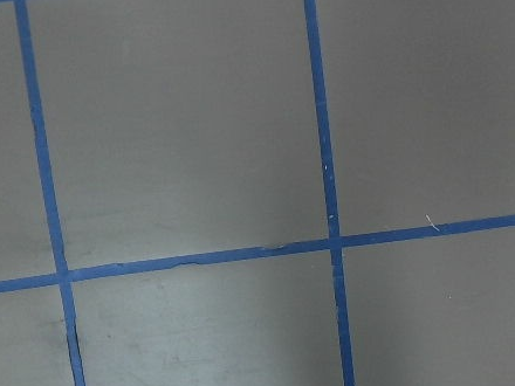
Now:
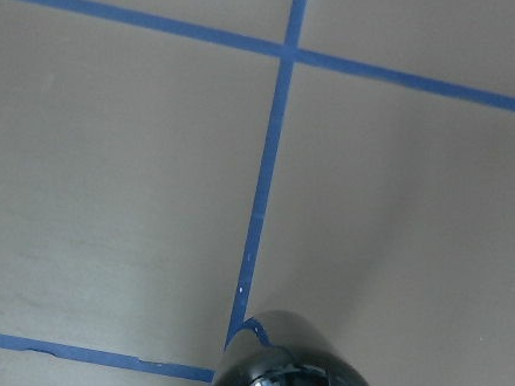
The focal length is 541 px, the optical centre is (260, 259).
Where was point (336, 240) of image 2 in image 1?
[391, 102]
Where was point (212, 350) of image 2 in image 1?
[319, 223]
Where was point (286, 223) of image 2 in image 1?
[347, 102]
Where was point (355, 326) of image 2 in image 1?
[428, 169]
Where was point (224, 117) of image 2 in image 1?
[271, 31]
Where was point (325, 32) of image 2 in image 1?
out of view
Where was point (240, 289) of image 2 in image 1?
[326, 167]
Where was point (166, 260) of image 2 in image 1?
[261, 162]
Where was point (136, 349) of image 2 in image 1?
[259, 240]
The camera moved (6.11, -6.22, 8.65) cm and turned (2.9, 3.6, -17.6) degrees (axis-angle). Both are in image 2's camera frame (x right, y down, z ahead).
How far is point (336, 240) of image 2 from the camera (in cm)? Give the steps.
In image 1: (391, 102)
Lens distortion: small
Corrected for the turn = (391, 102) rotated by (-2.9, -3.6, 17.6) degrees = (391, 173)
Disparity in y = 173 - 240 = -67 px
Pixels from centre = 173 - 259 = -86 px
Depth = (focal length × move down - pixels from centre × move ahead) / disparity = (541 × (-6.22) - (-86) × 8.65) / (-67) = (-3365.02 - (-743.9)) / (-67) = -2621.12 / (-67) = 39.1 cm
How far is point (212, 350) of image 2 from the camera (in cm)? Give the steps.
In image 1: (319, 223)
Lens distortion: small
Corrected for the turn = (319, 223) rotated by (-2.9, -3.6, 17.6) degrees = (289, 264)
Disparity in y = 264 - 350 = -86 px
Pixels from centre = 264 - 259 = 5 px
Depth = (focal length × move down - pixels from centre × move ahead) / disparity = (541 × (-6.22) - 5 × 8.65) / (-86) = (-3365.02 - 43.25) / (-86) = -3408.27 / (-86) = 39.6 cm
